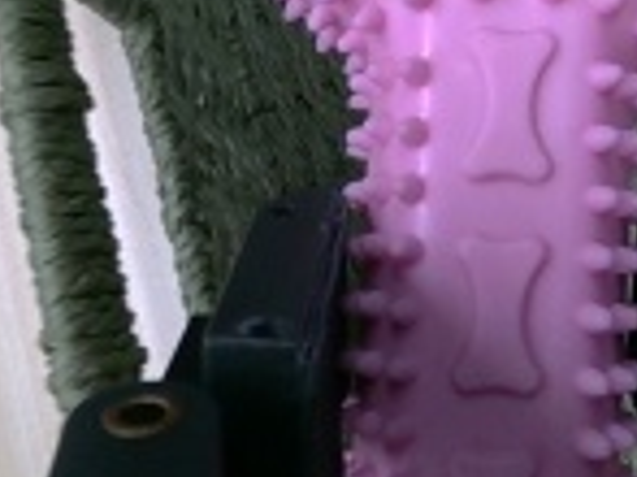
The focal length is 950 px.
**Question:** Range to the pink spiky bone toy near (x=500, y=210)? In centimeters, please.
**Answer:** 7.6

**Question:** Please tell me the depth of the spot at pixel (x=344, y=431) as seen from the camera. In centimeters, please.
**Answer:** 8.1

**Question:** Depth reading at the spot at pixel (x=509, y=227)? In centimeters, please.
**Answer:** 7.6

**Question:** Tell me the distance between the camera and the spot at pixel (x=84, y=461). In centimeters, please.
**Answer:** 6.4

